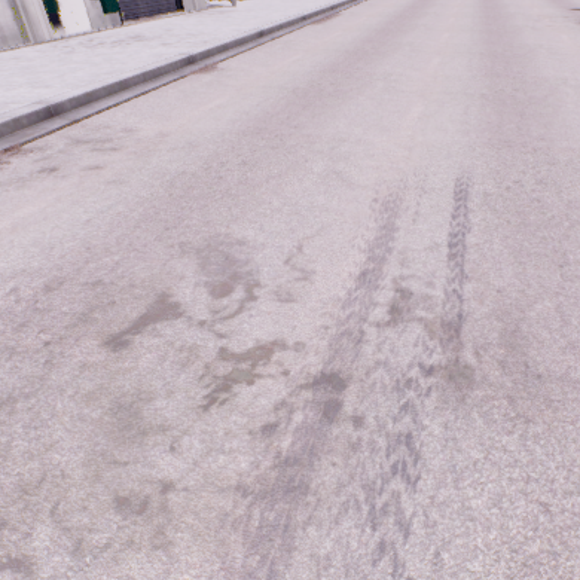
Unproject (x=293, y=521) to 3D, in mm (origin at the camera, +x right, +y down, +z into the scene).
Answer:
(26, 1122, 2231)

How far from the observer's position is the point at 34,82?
34.2ft

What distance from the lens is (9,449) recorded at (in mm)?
2802

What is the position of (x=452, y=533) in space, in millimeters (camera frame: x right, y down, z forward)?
(769, 1146, 2079)

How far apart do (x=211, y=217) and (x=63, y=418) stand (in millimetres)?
2762

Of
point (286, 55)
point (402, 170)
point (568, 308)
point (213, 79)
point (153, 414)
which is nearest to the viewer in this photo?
point (153, 414)

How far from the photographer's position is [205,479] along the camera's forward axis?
249cm

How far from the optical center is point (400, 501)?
2.24 m

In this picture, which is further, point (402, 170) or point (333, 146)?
point (333, 146)

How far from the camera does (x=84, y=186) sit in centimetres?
620

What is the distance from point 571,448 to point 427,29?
18.9 meters

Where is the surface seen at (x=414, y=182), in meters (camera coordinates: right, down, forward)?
(1.52, -1.28, 5.69)

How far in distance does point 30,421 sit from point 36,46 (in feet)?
49.3

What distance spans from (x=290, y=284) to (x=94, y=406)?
67.9 inches

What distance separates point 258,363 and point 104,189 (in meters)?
3.84

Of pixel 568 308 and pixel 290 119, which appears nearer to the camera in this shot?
pixel 568 308

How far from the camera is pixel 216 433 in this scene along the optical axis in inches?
108

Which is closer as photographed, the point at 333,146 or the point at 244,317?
the point at 244,317

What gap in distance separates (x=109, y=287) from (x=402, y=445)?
2.81 meters

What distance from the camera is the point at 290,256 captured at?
14.4 ft

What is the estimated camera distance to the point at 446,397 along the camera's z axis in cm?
279

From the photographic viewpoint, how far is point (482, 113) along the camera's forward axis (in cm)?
804

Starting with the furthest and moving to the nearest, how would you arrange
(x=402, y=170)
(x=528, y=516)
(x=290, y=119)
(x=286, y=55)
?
(x=286, y=55)
(x=290, y=119)
(x=402, y=170)
(x=528, y=516)
